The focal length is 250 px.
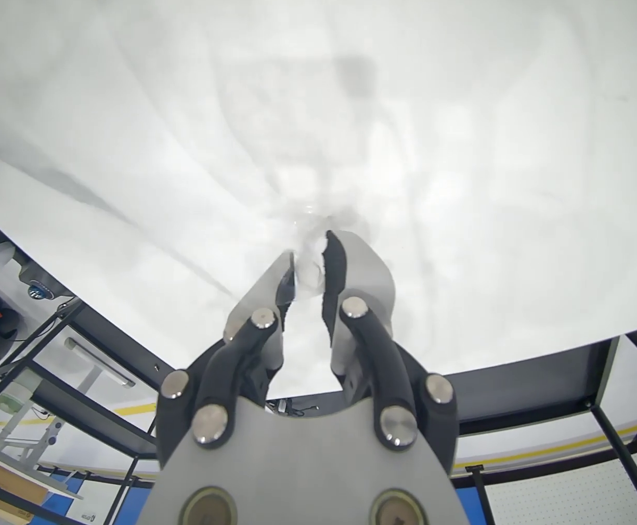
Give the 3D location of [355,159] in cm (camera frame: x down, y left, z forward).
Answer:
(-4.8, -1.6, 11.3)

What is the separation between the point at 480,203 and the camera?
0.388ft

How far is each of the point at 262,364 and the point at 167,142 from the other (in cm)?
11.5

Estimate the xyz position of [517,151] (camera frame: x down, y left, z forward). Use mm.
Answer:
(-48, -86, 102)

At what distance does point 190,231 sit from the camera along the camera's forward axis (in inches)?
5.85

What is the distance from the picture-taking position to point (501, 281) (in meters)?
0.145

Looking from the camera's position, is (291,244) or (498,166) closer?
(498,166)

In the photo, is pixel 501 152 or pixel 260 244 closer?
pixel 501 152

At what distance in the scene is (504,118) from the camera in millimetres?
96

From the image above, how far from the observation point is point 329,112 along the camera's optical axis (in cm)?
10.2

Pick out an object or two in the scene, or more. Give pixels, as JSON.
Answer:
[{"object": "small clear scrap", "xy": [307, 273]}]

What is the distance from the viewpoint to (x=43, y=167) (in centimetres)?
13.1

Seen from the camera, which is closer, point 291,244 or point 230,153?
point 230,153

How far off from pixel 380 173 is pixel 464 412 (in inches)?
31.56

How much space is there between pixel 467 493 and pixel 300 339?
2607mm

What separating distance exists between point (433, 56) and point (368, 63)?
0.080ft

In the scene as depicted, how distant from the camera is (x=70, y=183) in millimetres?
136

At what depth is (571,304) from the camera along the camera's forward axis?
0.489ft
